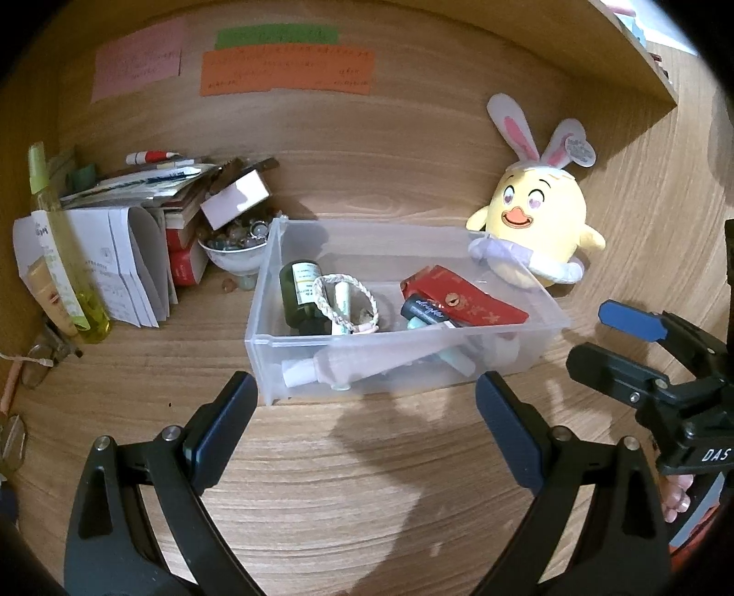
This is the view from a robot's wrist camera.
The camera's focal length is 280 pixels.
Question: Depth to the spot at x=431, y=259, please.
Answer: Roughly 33.1 cm.

Question: The spot at x=464, y=191 and the spot at x=171, y=112: which is further from the camera?
Answer: The spot at x=464, y=191.

Question: Please report the distance between the lens and the spot at x=314, y=350.
Answer: Roughly 16.6 cm.

Question: Which one is more in the foreground, the spot at x=396, y=87 or the spot at x=527, y=354?
Answer: The spot at x=527, y=354.

Question: What is the depth value of the spot at x=408, y=335?
Answer: Roughly 17.2 cm.

Question: Length of the straight line joining the spot at x=171, y=112 and the spot at x=314, y=350?
Answer: Roughly 33.8 cm.

Question: How distant is the spot at x=408, y=335 from the spot at x=431, y=259?
Answer: Roughly 18.1 cm.

